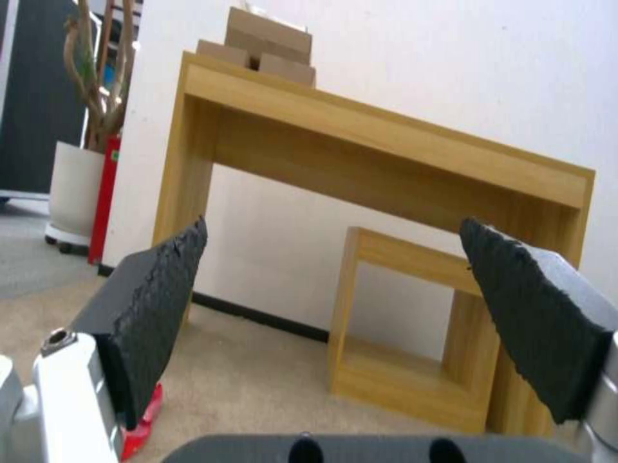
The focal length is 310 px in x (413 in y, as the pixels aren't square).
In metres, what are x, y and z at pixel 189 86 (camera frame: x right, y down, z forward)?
(-0.396, -0.366, 1.027)

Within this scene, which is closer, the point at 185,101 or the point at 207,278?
the point at 185,101

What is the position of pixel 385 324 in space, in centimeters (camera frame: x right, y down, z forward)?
(41.3, 36.9, 166.0)

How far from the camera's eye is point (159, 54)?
164.5 cm

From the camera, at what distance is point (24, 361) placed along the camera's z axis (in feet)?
2.835

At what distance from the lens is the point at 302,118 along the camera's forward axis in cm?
102.6

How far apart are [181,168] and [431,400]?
3.667ft

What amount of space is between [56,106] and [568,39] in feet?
11.218

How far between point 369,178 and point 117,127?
5.550ft

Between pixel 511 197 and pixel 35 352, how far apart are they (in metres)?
1.796

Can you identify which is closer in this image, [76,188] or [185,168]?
[185,168]

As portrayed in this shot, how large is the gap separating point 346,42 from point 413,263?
3.246ft

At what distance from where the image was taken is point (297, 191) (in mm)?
1680

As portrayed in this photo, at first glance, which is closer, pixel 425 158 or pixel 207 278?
pixel 425 158

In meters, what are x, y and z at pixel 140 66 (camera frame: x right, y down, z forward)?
(-0.895, -0.668, 1.642)

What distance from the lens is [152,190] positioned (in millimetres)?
1655

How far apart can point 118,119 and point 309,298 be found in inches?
60.13

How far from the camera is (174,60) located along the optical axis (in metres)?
1.641

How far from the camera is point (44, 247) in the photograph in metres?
1.848

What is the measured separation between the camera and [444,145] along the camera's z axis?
3.369 ft

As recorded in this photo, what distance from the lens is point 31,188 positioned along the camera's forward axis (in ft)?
7.554
